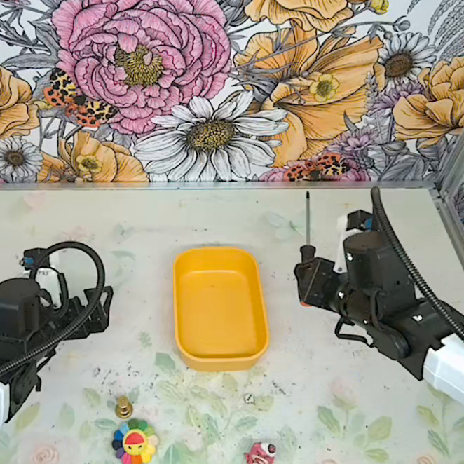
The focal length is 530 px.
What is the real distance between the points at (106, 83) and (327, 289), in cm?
61.5
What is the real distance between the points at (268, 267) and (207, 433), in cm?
38.7
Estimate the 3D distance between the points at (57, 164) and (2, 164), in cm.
12.8
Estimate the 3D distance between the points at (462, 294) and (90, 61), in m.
0.868
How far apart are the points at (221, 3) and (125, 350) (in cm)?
65.1
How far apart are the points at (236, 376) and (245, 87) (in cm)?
56.9
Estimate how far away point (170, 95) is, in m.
1.092
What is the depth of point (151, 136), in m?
1.174
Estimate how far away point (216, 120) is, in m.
1.148
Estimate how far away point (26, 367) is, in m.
0.671
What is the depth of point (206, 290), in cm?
106.4
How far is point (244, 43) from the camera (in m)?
1.009
